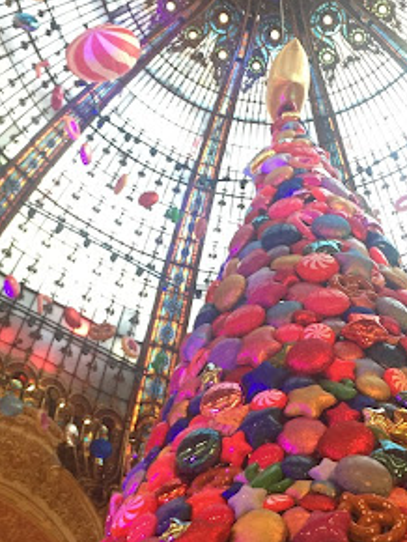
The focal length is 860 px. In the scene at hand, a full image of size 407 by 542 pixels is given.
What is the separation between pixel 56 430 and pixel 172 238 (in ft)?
14.3

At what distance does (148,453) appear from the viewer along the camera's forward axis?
200 inches

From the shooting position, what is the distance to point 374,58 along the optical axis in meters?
16.6

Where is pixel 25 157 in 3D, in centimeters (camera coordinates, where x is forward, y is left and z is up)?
(1572, 318, 202)

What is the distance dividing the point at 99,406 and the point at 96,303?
6.43 feet

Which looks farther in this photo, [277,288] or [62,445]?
[62,445]

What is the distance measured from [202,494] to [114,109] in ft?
43.8

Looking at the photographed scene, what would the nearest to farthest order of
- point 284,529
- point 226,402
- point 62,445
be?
point 284,529 → point 226,402 → point 62,445

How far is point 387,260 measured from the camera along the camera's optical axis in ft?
20.4

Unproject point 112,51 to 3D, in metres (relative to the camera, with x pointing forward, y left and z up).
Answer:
(12.32, 1.26, 3.08)

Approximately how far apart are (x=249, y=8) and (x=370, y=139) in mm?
3445

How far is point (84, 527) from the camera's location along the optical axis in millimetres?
15522

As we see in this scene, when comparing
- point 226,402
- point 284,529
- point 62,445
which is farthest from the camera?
point 62,445

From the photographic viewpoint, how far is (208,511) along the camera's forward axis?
3.86m

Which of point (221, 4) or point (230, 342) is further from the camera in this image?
point (221, 4)

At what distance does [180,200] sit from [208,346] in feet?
38.9

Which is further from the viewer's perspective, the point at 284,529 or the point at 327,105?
the point at 327,105

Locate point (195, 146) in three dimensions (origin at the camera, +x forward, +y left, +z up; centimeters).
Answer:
(1722, 16, 246)

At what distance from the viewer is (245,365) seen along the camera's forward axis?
4915mm

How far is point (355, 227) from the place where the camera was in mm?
6282

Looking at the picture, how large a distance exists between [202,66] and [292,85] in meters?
8.70

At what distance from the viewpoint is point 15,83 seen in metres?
15.7

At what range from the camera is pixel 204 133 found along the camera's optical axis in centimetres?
1718
